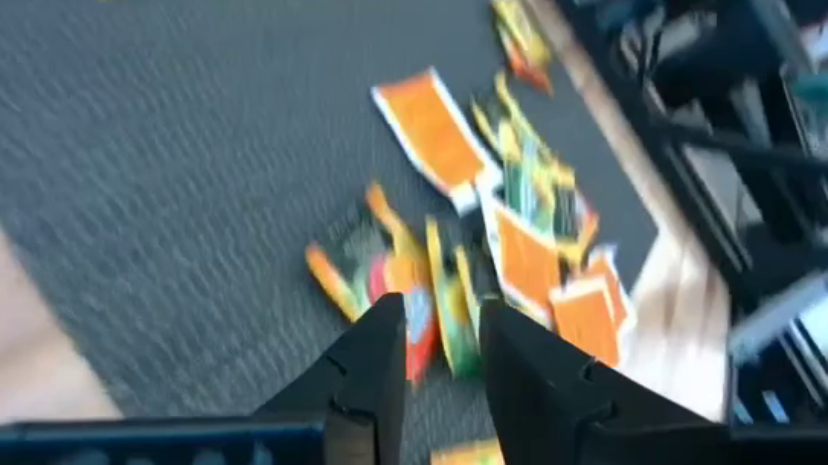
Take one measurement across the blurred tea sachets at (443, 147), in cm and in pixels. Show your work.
True span ≈ 8.8 cm
Edge pixels: (400, 80), (478, 202)
Apparent span = √((478 − 400)² + (202 − 80)²) = 145 px
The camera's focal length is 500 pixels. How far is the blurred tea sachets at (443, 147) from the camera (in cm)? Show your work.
Distance = focal length × true span / apparent span = 500 × 8.8 / 145 = 30.3 cm
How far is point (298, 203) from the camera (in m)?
0.218
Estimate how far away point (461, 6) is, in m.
0.389
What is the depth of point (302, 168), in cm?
22.6
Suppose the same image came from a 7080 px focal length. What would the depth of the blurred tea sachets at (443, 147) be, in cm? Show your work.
Distance = focal length × true span / apparent span = 7080 × 8.8 / 145 = 429.7 cm
